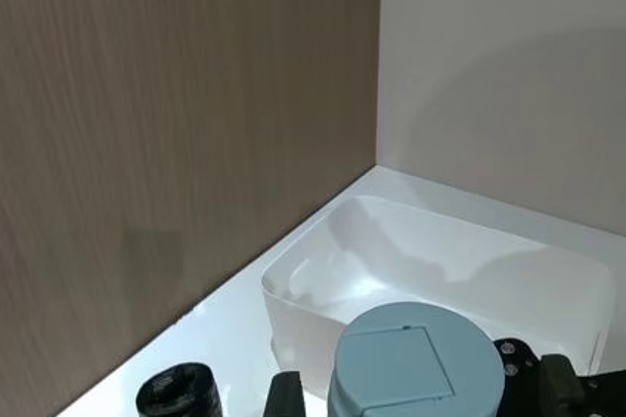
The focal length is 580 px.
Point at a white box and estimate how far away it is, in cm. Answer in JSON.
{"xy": [440, 274], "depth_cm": 66.4}
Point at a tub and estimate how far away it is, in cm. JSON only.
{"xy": [411, 399], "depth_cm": 16.4}
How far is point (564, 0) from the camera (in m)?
0.73
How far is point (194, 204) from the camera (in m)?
0.62
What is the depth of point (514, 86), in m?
0.81
